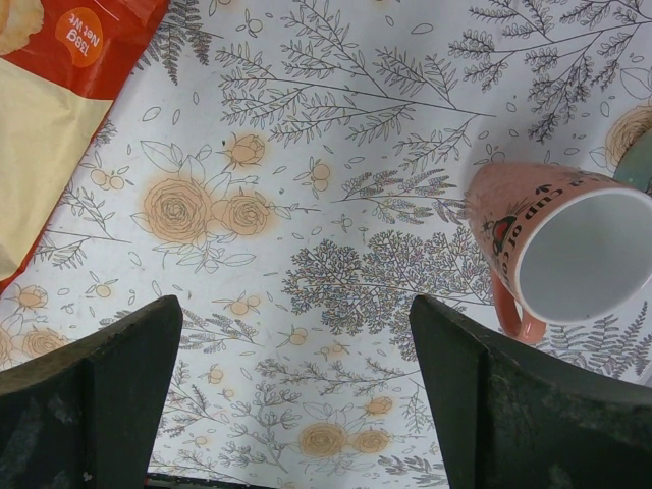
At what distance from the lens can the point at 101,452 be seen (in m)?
0.087

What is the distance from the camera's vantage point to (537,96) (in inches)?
10.11

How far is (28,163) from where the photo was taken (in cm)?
22.0

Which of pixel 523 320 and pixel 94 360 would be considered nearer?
pixel 94 360

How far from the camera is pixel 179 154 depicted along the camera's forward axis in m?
0.246

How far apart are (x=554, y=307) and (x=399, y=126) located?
0.407 ft

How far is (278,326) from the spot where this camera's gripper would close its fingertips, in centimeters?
16.0

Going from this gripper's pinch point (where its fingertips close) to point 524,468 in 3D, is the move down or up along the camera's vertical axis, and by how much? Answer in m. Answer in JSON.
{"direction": "down", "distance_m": 0.019}

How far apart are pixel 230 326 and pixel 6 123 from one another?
17.4 centimetres

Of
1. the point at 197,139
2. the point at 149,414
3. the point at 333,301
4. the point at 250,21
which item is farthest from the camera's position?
the point at 333,301

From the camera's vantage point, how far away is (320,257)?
11.18 inches

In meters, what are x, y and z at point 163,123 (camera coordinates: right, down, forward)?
(-0.090, -0.067, 0.238)

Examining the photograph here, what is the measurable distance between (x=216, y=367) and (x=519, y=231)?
220 mm

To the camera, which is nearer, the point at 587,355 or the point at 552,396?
the point at 552,396

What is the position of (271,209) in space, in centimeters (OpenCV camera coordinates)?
(-3.4, -2.1, 26.7)

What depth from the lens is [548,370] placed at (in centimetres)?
8.4

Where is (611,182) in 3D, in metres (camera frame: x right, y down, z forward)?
(0.119, -0.026, 0.191)

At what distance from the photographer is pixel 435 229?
28.5cm

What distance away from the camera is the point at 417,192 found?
0.896 feet

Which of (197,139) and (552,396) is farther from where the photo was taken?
(197,139)

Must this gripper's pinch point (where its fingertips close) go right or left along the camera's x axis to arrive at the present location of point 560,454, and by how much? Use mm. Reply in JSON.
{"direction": "right", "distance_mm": 45}

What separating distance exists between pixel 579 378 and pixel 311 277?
21.7 centimetres

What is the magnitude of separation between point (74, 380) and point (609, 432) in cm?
8.4

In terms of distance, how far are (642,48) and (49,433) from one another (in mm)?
317

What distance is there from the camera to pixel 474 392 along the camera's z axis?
0.324 feet

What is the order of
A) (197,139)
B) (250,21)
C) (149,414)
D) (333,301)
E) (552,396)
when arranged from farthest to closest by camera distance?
1. (333,301)
2. (197,139)
3. (250,21)
4. (149,414)
5. (552,396)

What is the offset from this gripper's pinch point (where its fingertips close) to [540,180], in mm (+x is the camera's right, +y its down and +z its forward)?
(109, -49, 61)
